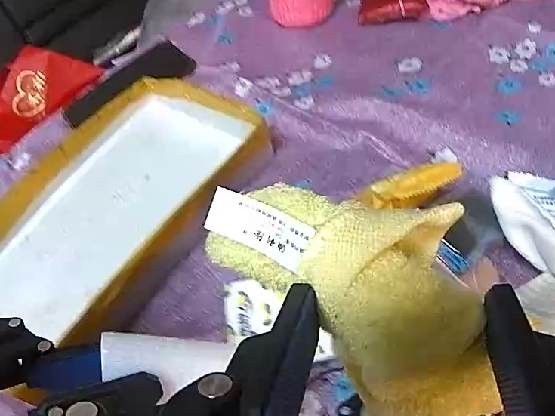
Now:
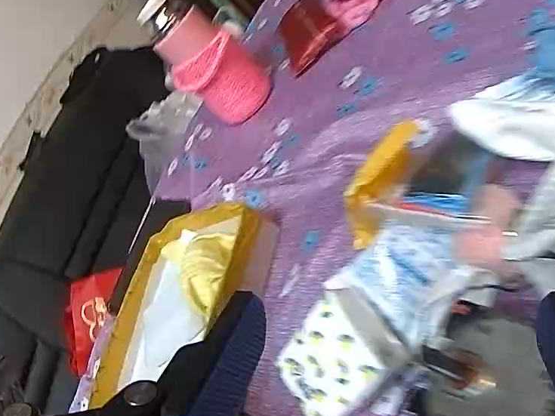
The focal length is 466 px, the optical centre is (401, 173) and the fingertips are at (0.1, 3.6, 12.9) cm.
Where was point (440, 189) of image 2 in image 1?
[450, 239]
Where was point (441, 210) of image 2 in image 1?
[444, 258]
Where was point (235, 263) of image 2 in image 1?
[226, 167]
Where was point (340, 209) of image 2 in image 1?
[343, 184]
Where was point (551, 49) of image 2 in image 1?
out of view
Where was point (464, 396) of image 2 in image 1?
out of view
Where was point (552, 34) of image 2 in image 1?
out of view
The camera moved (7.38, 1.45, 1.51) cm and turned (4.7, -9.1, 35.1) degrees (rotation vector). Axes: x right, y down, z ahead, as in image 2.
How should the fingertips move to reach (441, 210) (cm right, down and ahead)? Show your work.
Match in image 1: (444, 258)
Lens distortion: small
With the camera's turn undone = (444, 258) rotated by (-4.7, 9.1, -35.1) degrees = (573, 234)
Disparity in x = 573 - 441 = 132 px
Pixels from centre = 573 - 401 = 172 px
Depth = (focal length * move right - pixels from centre * move ahead) / disparity = (466 * 7.38 - 172 * 1.51) / 132 = (3439.08 - 259.72) / 132 = 3179.36 / 132 = 24.1 cm
Right of the camera = (x - centre x) * depth / focal length = (441 - 401) * 24.1 / 466 = 2.1 cm
Down from the camera = (y - centre y) * depth / focal length = (210 - 173) * 24.1 / 466 = 1.9 cm
Offset = (right, down, depth) - fingertips = (2.1, 1.9, 24.1) - (0.1, 3.6, 12.9) = (2.0, -1.7, 11.2) cm
Would the fingertips close on that exact spot? no
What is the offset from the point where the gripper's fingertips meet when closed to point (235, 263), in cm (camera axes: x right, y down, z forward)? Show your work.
Match in image 1: (226, 167)
Lens distortion: small
With the camera's turn undone = (226, 167) rotated by (-4.7, 9.1, -35.1) degrees = (339, 280)
Disparity in x = 339 - 235 = 104 px
Pixels from centre = 339 - 401 = -62 px
Depth = (focal length * move right - pixels from centre * move ahead) / disparity = (466 * 7.38 - (-62) * 1.51) / 104 = (3439.08 - (-93.62)) / 104 = 3532.7 / 104 = 34.0 cm
Right of the camera: about -12.8 cm
Down from the camera: about 6.9 cm
Offset = (right, down, depth) - fingertips = (-12.8, 6.9, 34.0) - (0.1, 3.6, 12.9) = (-12.9, 3.3, 21.1) cm
Would the fingertips close on that exact spot? no
